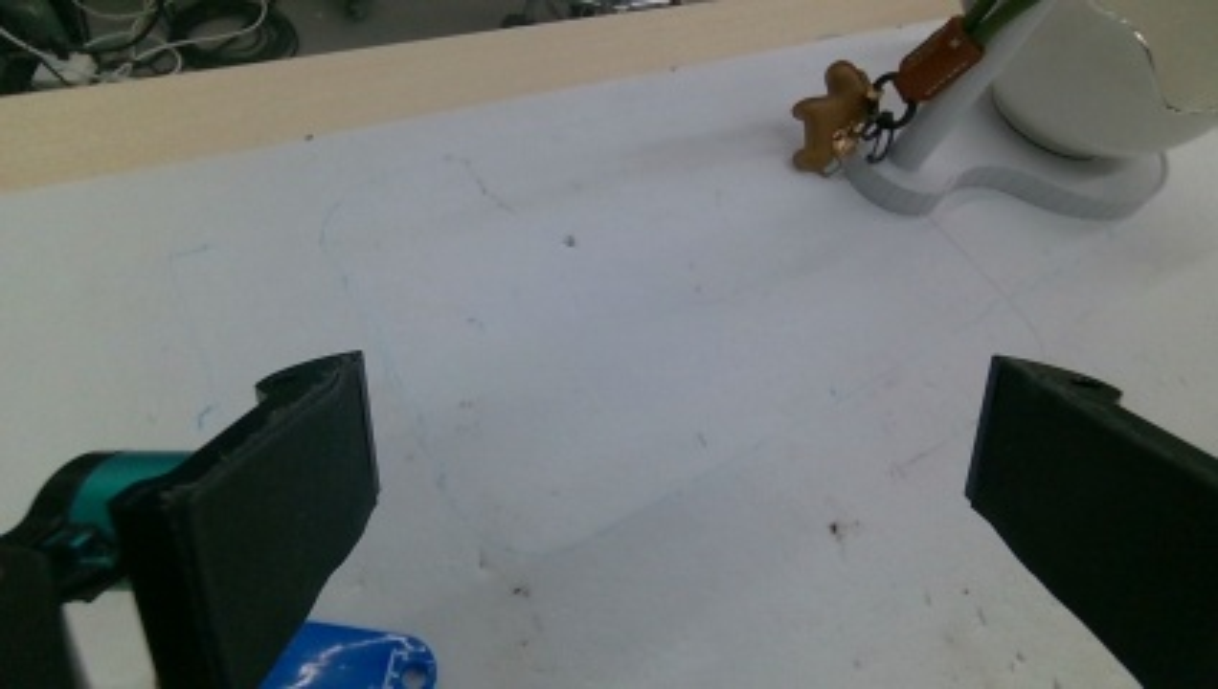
With respect to the blue tag @ (337, 655), the small brown gingerbread-man charm is positioned to the right in the frame.
The photo shows the blue tag @ (337, 655), relative to the orange tag @ (949, 50), on the left.
Vertical direction in the photo, the blue tag @ (337, 655) to the small brown gingerbread-man charm: up.
For the orange tag @ (949, 50) versus the blue tag @ (337, 655) in the camera frame, the vertical direction is up.
Relative to the blue tag @ (337, 655), the small brown gingerbread-man charm in camera depth is farther.
